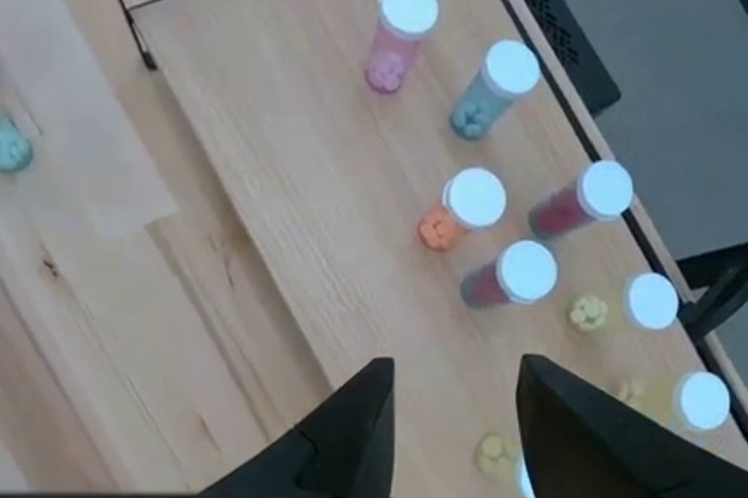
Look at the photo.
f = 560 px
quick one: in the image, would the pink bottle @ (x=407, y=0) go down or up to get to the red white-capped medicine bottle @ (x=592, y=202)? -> Down
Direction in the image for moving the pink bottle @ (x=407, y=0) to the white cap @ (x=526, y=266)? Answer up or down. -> Down
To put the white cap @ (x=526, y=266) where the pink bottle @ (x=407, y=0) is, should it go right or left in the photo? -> Left
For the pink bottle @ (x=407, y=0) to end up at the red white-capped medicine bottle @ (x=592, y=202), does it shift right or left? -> Right
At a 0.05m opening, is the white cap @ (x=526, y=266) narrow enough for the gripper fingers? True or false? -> True
